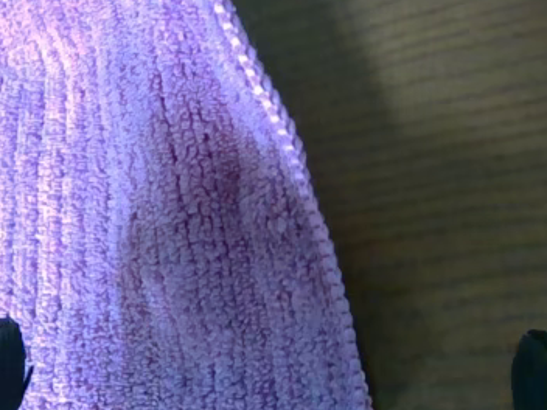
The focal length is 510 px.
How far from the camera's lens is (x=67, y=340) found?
13.0 centimetres

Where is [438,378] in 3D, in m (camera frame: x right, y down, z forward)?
(0.036, 0.038, 0.111)

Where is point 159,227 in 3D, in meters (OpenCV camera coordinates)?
(-0.029, 0.006, 0.126)

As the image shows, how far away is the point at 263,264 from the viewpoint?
12.0 cm

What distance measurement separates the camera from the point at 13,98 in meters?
0.14

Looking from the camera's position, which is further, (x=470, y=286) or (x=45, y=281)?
(x=45, y=281)

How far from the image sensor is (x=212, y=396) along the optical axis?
12.1 centimetres

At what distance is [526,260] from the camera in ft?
0.36

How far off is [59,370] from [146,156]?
0.06m

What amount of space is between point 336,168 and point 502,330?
5.1cm

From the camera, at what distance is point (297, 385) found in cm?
11.6

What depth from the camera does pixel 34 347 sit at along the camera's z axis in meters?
0.13

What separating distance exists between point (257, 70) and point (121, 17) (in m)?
0.04

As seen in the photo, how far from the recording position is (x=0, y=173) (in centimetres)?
13.7

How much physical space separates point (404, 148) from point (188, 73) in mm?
56

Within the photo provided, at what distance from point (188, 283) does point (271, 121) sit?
0.04 meters

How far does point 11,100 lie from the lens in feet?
0.46

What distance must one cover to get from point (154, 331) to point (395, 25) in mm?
95

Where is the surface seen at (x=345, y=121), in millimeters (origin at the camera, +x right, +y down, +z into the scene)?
(17, -20, 122)
